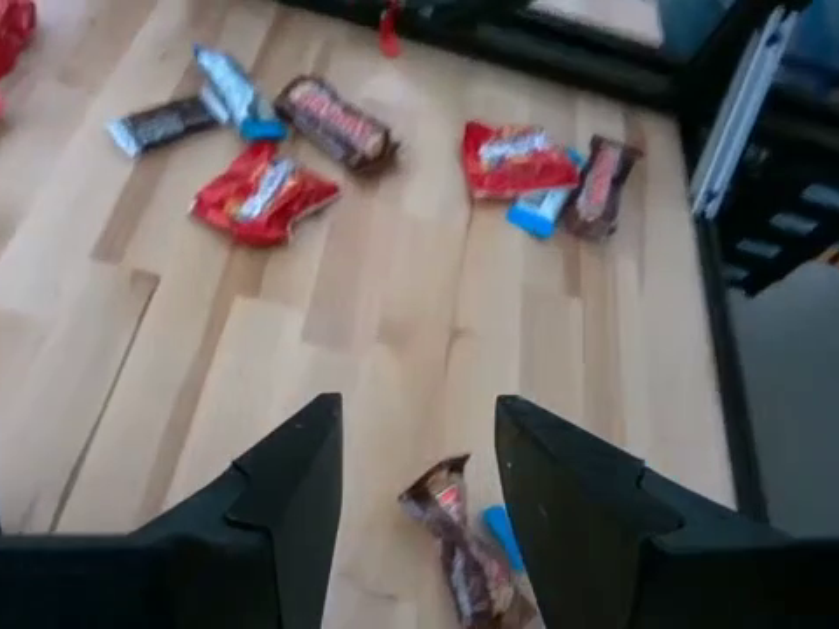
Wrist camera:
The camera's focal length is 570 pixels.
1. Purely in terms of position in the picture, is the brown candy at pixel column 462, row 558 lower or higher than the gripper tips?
lower
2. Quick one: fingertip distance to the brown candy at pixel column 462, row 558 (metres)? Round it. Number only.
0.19
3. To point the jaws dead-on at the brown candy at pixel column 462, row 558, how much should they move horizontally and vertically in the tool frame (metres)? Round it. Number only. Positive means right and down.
(0.03, 0.15)
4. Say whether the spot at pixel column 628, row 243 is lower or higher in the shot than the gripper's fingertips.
higher
